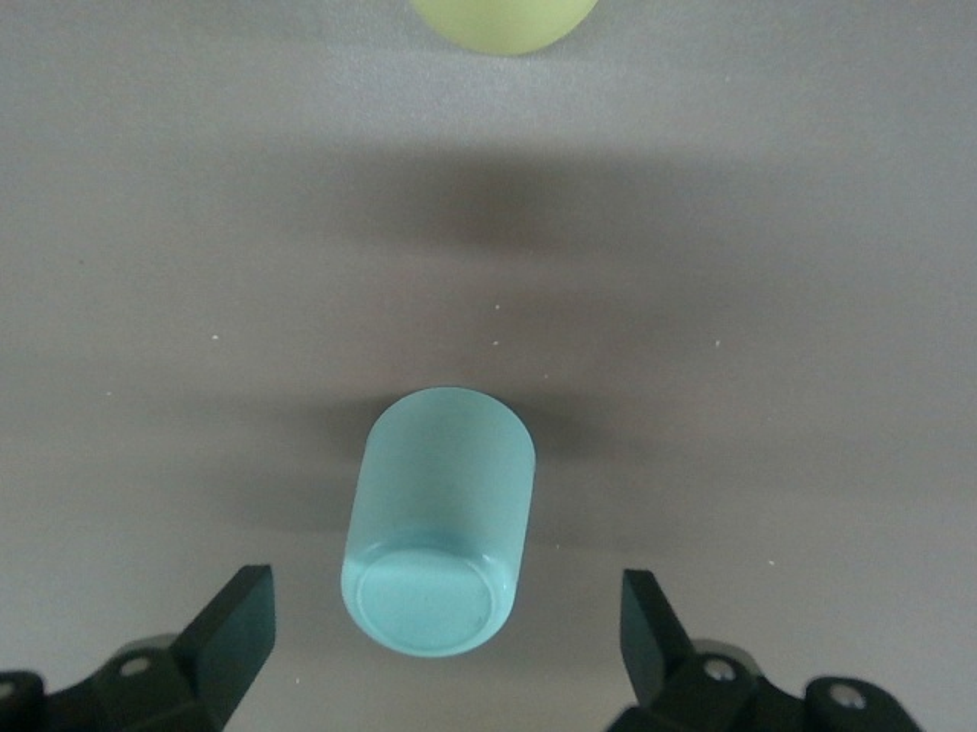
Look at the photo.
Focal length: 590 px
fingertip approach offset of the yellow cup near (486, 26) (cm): 2.5
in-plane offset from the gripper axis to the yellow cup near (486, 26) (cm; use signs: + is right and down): 0.9, -15.7
